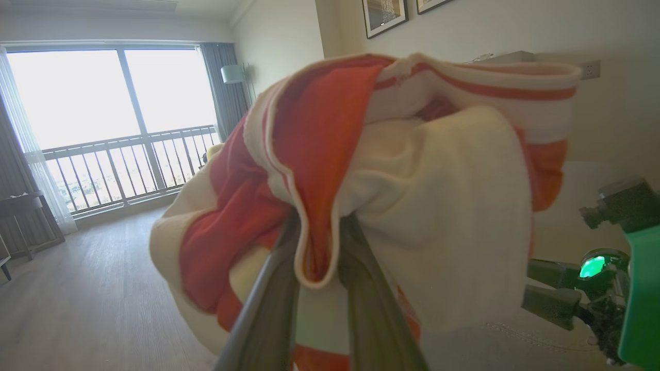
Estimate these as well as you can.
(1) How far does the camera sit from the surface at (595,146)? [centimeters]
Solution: About 116.8 centimeters from the camera.
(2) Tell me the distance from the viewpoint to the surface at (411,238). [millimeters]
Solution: Somewhere near 72 millimeters.
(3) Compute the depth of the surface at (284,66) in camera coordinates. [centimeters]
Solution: 265.8 centimeters from the camera.
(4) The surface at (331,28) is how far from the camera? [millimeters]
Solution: Close to 2234 millimeters.
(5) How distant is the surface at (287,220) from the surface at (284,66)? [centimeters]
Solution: Estimated: 287.8 centimeters.
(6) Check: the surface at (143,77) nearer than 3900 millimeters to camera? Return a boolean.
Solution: true
